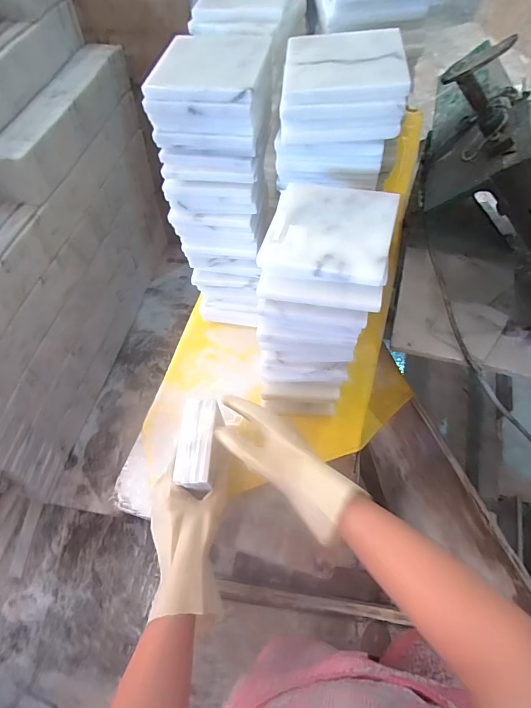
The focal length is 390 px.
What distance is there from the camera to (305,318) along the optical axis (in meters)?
0.361

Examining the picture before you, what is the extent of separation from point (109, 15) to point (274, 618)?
1.702 m

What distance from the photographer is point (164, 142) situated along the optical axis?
1.305 feet

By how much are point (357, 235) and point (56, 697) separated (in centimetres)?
140.6

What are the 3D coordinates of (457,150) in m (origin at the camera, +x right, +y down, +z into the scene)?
(0.262, -0.277, 0.536)

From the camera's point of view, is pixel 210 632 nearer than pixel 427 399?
Yes

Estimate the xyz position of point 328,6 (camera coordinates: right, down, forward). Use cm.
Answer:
(6.3, -34.7, 39.2)

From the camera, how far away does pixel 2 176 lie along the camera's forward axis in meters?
0.859

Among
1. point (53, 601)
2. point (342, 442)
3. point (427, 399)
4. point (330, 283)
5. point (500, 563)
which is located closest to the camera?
point (330, 283)

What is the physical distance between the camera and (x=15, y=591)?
46.56 inches

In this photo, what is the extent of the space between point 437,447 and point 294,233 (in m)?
0.553

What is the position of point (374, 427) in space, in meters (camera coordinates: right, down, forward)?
(0.172, 0.116, 0.620)

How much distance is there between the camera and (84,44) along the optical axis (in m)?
1.085

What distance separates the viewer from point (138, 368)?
1.264 meters

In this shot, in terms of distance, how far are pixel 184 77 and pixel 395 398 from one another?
58.2cm

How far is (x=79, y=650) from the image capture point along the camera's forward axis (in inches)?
43.53

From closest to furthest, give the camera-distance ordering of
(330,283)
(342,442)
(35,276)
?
(330,283) < (342,442) < (35,276)

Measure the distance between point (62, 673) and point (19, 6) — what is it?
170.0 centimetres

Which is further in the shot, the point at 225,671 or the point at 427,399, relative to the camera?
the point at 427,399

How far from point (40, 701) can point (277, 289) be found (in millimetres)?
1366

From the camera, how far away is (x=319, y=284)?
310 mm

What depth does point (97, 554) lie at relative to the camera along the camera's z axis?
47.93 inches

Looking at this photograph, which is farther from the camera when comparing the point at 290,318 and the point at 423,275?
the point at 423,275
